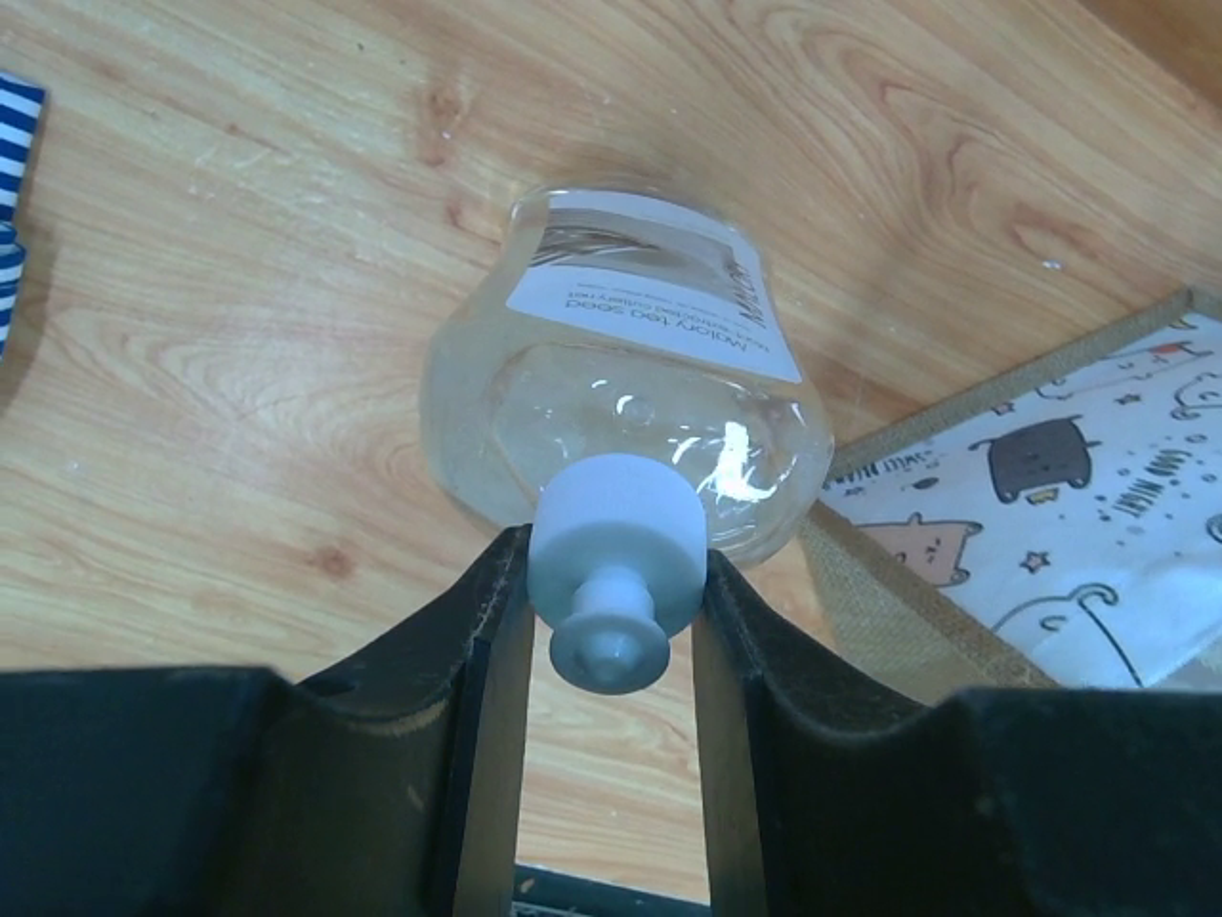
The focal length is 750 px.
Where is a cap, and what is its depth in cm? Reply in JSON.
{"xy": [617, 562], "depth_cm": 12.5}
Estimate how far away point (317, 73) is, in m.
0.250
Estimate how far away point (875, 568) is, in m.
0.269
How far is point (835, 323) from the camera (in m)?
0.314
